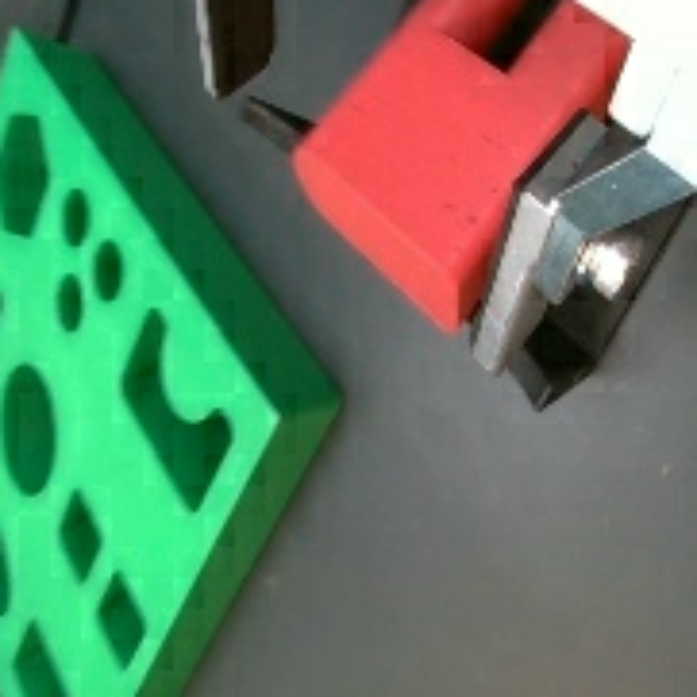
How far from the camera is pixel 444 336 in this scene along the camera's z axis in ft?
0.807

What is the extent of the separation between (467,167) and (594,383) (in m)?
0.089

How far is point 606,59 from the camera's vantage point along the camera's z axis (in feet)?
0.568

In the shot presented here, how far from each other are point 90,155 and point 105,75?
0.084 m

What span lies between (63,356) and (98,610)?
0.309ft

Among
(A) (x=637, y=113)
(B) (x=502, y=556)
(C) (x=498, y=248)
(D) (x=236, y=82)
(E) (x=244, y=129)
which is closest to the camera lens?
(A) (x=637, y=113)

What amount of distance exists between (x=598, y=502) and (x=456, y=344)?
66 mm

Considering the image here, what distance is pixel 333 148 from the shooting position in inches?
6.82

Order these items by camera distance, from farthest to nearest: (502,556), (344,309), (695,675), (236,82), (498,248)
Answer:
1. (344,309)
2. (502,556)
3. (695,675)
4. (236,82)
5. (498,248)

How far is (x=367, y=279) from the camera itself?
262 millimetres

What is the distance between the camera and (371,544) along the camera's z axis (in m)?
0.267

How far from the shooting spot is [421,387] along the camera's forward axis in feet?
0.826

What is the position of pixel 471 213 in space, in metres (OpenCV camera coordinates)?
(0.032, -0.027, 0.160)

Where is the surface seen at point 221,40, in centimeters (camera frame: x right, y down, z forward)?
(-3.4, -6.1, 15.5)

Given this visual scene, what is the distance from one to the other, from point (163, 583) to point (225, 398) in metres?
0.073

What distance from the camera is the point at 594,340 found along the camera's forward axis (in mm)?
211

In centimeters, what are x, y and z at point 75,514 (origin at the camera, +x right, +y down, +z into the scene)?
(-14.1, 6.4, 30.6)

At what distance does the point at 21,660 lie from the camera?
33.0cm

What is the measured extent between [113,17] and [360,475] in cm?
24.6

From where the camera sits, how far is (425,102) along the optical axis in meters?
0.174

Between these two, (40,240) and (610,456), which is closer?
(610,456)

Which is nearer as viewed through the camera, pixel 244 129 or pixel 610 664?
pixel 610 664
